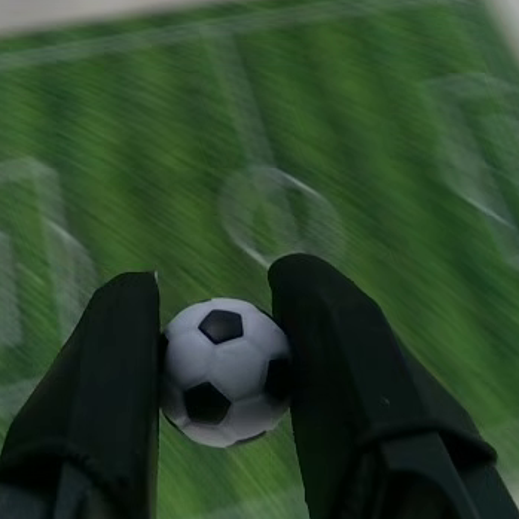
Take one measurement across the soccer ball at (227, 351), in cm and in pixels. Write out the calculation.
True size ≈ 2.1 cm
Endpoints: (223, 447), (230, 300)
Apparent size = √((230 − 223)² + (447 − 300)²) = 147 px
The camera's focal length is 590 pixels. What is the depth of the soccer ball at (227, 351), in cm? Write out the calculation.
Distance = focal length × true size / apparent size = 590 × 2.1 / 147 = 8.4 cm
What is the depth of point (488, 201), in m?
0.206
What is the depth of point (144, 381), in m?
0.068
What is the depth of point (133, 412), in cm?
6.3
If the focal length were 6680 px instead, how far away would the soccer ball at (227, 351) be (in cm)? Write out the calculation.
Distance = focal length × true size / apparent size = 6680 × 2.1 / 147 = 95.4 cm
